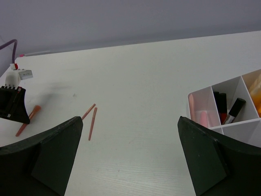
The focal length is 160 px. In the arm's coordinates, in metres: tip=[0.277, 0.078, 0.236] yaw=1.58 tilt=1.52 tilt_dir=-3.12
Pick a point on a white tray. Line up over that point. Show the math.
White tray: at (195, 100)
Going straight down, the gripper lands at: (159, 177)
Error right in the picture ≈ 0.102 m
Error up in the picture ≈ 0.146 m
Picture right, in the arm's axes = (cos(yaw), sin(yaw)) = (cos(1.58), sin(1.58)) = (-0.009, 1.000)
Picture up, in the arm's axes = (-sin(yaw), cos(yaw)) = (-1.000, -0.009)
Move = error right × picture right + error up × picture up = 0.102 × (-0.009, 1.000) + 0.146 × (-1.000, -0.009) = (-0.147, 0.101) m
New position = tip + move = (0.277, 0.078) + (-0.147, 0.101) = (0.130, 0.179) m
Distance to move = √((-0.147)² + 0.101²) = 0.178 m
Lined up already (within 0.02 m)? 0.178 ≥ 0.02, so no
